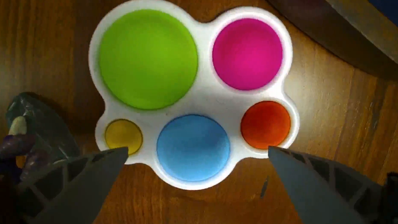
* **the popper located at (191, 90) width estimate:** 0.11 metres.
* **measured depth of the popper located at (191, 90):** 0.13 metres.
